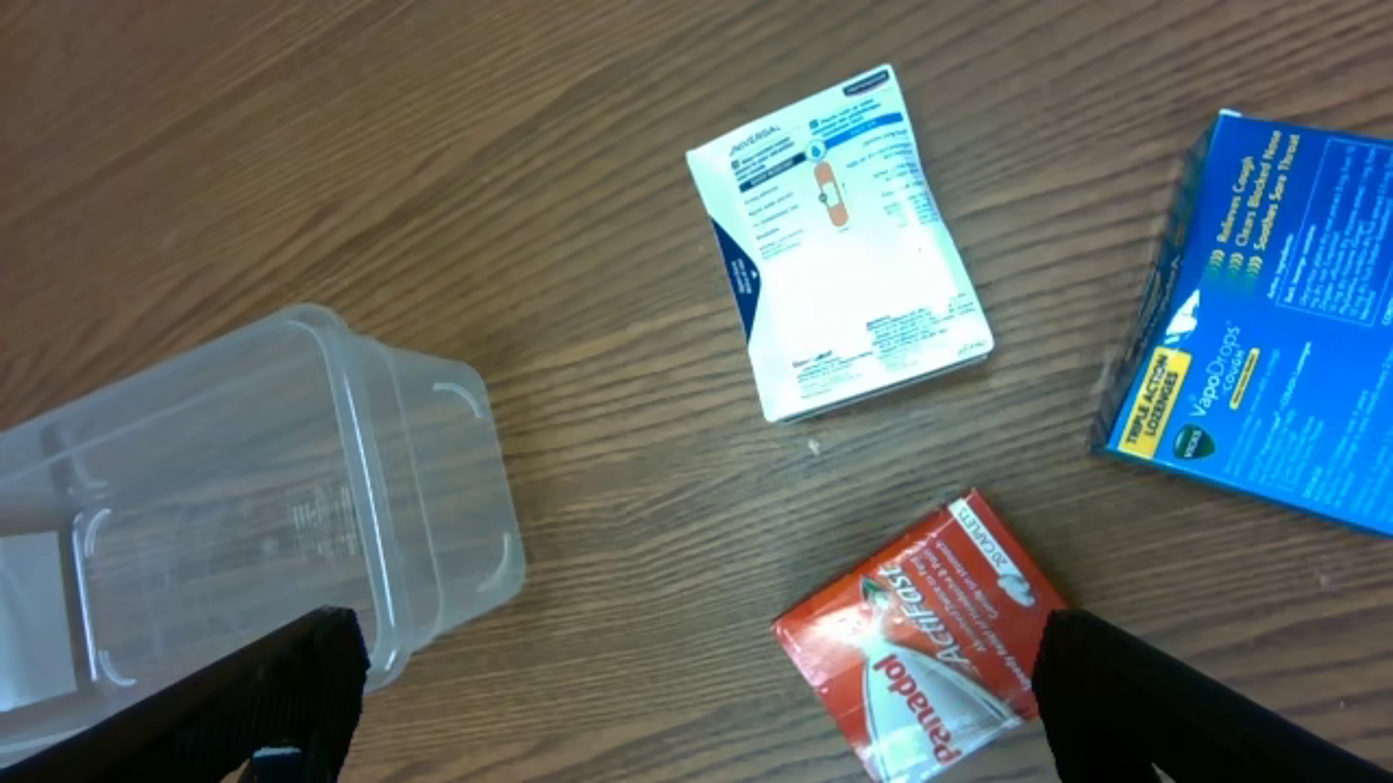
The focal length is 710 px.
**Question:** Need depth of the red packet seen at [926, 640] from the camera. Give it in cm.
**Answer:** Roughly 23.5 centimeters from the viewpoint.

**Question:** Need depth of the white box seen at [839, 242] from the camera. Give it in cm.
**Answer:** Roughly 24.6 centimeters from the viewpoint.

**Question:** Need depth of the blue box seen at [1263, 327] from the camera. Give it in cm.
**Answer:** Roughly 20.9 centimeters from the viewpoint.

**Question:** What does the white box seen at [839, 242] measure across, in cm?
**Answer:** Something like 7.5 centimeters.

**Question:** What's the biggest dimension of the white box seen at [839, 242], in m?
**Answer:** 0.110 meters.

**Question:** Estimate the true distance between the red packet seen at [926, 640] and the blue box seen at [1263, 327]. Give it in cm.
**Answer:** I'd say 14.1 centimeters.

